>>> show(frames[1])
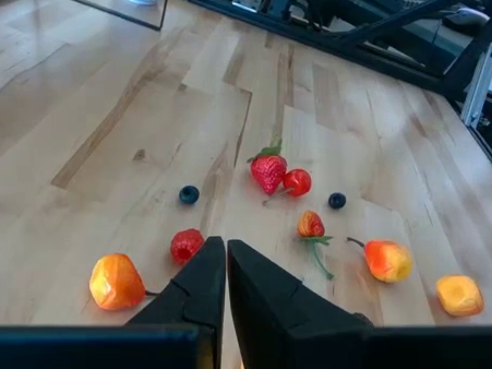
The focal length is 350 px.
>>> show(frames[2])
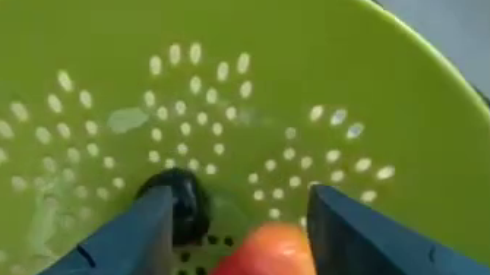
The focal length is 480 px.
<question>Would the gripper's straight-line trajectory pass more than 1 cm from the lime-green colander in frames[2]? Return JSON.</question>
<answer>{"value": true}</answer>
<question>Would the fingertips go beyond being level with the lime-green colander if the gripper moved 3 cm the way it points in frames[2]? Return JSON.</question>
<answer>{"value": false}</answer>
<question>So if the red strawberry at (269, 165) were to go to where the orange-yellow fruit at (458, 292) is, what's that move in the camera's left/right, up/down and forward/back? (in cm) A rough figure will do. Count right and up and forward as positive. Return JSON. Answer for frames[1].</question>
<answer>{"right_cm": 13, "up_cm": -10, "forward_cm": -5}</answer>
